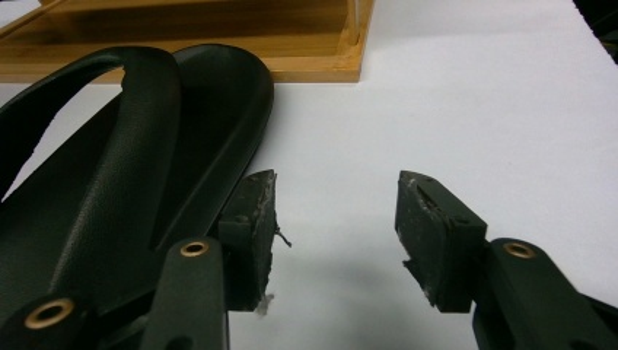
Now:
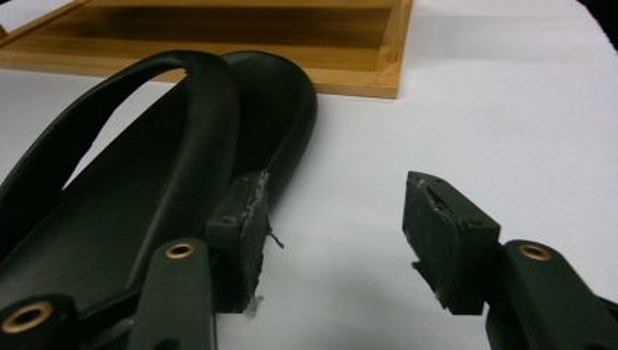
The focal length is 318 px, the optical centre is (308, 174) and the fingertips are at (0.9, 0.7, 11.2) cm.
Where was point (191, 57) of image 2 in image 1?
[130, 52]
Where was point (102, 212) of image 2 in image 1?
[44, 220]
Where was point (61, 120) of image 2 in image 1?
out of view
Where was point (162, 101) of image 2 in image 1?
[111, 102]
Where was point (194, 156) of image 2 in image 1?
[124, 154]
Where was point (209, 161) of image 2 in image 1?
[142, 157]
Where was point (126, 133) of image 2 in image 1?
[73, 137]
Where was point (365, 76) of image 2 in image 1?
[325, 61]
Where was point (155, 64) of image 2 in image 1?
[92, 62]
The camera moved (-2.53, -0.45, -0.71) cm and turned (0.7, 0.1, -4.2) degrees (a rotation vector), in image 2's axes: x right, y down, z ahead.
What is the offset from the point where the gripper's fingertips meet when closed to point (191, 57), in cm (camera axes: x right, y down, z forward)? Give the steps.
Match in image 1: (130, 52)
Lens distortion: small
Corrected for the turn = (130, 52) rotated by (-0.7, -0.1, 4.2) degrees = (139, 44)
Parallax in x = 139 - 191 = -52 px
Pixels from centre = 139 - 308 = -169 px
Depth = (focal length · move right - pixels from centre · move ahead) / parallax = (318 · (-2.53) - (-169) · (-0.71)) / (-52) = (-804.54 - 119.99) / (-52) = -924.53 / (-52) = 17.8 cm
Right of the camera = (x - centre x) · depth / focal length = (191 - 308) · 17.8 / 318 = -6.5 cm
Down from the camera = (y - centre y) · depth / focal length = (57 - 174) · 17.8 / 318 = -6.5 cm
Offset = (right, down, depth) - fingertips = (-6.5, -6.5, 17.8) - (0.9, 0.7, 11.2) = (-7.4, -7.2, 6.6) cm
Between the fingers? no
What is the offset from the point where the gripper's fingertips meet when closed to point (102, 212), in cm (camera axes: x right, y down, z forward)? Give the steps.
Match in image 1: (44, 220)
Lens distortion: small
Corrected for the turn = (44, 220) rotated by (-0.7, -0.1, 4.2) degrees = (40, 204)
Parallax in x = 40 - 102 = -62 px
Pixels from centre = 40 - 308 = -268 px
Depth = (focal length · move right - pixels from centre · move ahead) / parallax = (318 · (-2.53) - (-268) · (-0.71)) / (-62) = (-804.54 - 190.28) / (-62) = -994.82 / (-62) = 16.0 cm
Right of the camera = (x - centre x) · depth / focal length = (102 - 308) · 16.0 / 318 = -10.4 cm
Down from the camera = (y - centre y) · depth / focal length = (212 - 174) · 16.0 / 318 = 1.9 cm
Offset = (right, down, depth) - fingertips = (-10.4, 1.9, 16.0) - (0.9, 0.7, 11.2) = (-11.3, 1.2, 4.8) cm
Between the fingers? no
